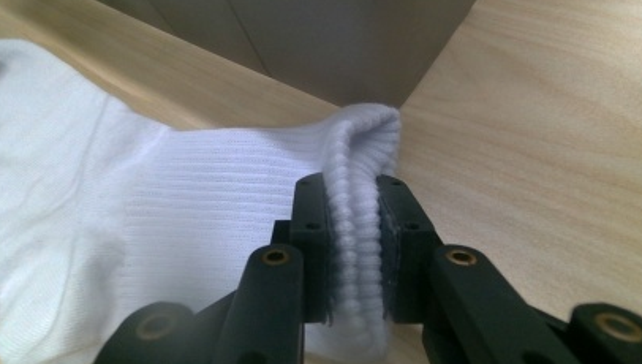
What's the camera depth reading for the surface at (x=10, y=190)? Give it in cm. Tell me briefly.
Estimated at 14.2 centimetres.
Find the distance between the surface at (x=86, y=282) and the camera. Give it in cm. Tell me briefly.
Roughly 10.1 centimetres.
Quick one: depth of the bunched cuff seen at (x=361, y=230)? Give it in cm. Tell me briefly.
8.5 centimetres.
